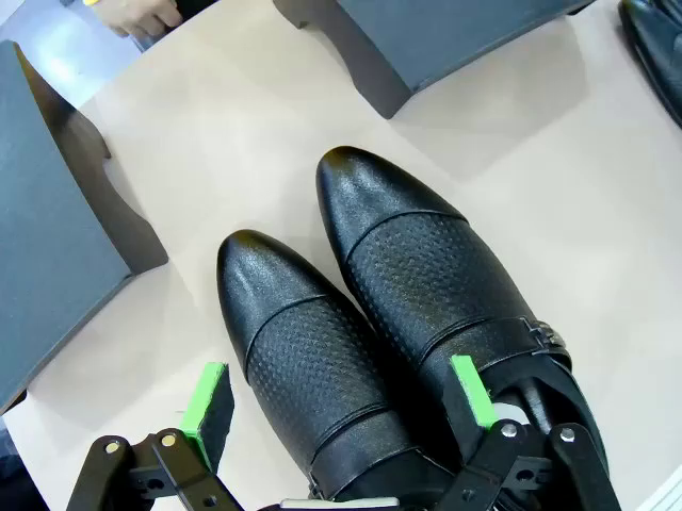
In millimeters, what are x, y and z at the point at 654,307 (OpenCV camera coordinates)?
(245, 36, 228)

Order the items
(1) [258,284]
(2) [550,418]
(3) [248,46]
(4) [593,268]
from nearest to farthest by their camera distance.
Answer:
(2) [550,418], (1) [258,284], (4) [593,268], (3) [248,46]

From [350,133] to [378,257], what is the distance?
11.2 centimetres

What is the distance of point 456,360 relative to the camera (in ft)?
0.422

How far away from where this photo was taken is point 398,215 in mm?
211

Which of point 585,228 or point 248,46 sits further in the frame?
point 248,46

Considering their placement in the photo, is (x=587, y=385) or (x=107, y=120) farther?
(x=107, y=120)

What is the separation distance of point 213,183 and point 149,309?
0.107 meters

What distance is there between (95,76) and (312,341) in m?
1.585

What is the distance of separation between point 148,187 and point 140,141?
4.7cm

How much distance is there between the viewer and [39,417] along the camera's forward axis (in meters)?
0.267

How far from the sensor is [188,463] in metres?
0.082

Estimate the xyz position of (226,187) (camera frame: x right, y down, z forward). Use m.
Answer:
(-0.084, -0.054, 0.273)

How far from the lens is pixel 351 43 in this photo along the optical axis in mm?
226

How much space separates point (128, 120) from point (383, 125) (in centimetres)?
22.3

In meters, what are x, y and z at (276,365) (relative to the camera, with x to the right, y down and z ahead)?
(-0.034, 0.056, 0.199)

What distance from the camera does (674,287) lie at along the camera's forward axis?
0.227 m

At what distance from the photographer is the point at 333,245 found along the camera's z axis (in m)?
0.229

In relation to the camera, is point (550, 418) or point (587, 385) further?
point (587, 385)

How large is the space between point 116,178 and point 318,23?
0.206 m

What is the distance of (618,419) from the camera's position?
221mm

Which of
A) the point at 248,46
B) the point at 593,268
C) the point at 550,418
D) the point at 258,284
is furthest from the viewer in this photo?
the point at 248,46

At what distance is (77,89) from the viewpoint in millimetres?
1192
